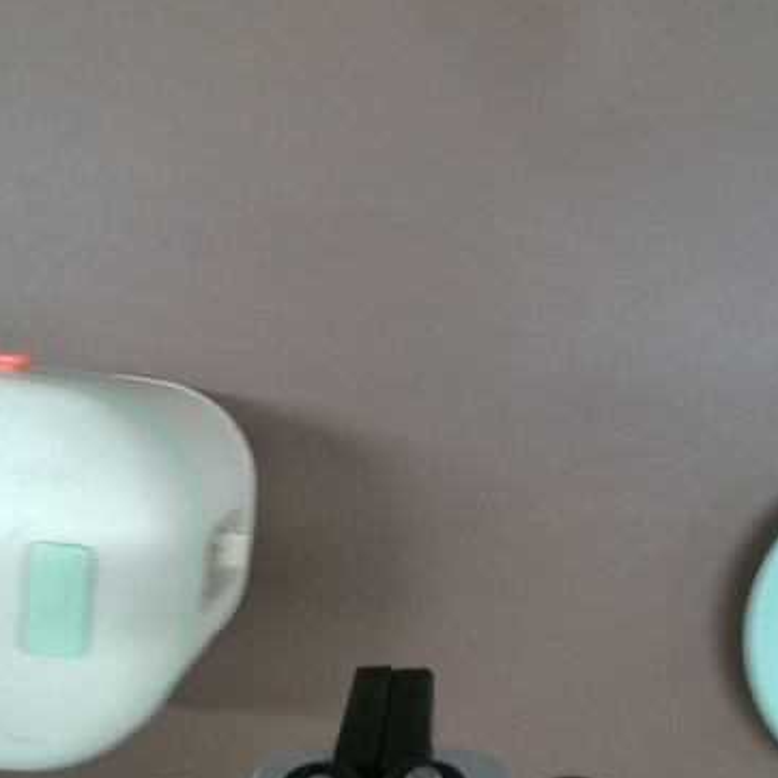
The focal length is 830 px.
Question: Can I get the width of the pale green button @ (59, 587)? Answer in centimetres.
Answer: 2.5 cm

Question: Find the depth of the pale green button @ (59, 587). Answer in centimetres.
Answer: 31.5 cm

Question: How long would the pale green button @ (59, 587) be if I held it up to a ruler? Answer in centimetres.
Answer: 4.4 cm

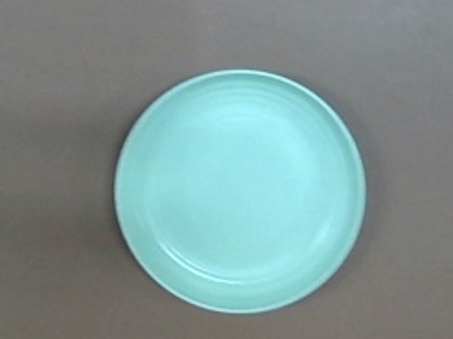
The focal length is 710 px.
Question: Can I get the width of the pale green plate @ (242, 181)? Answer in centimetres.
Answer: 19.8 cm

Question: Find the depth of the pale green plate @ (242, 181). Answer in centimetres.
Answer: 57.8 cm

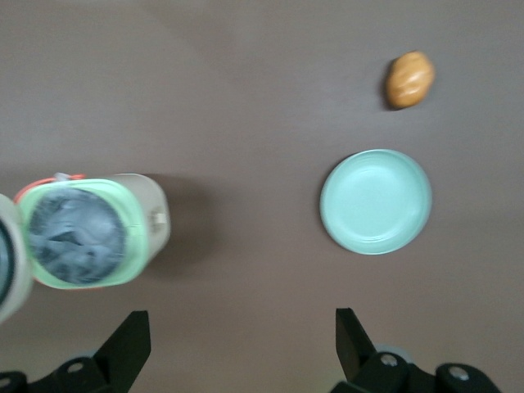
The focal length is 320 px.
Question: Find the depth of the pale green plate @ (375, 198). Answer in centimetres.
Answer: 59.5 cm

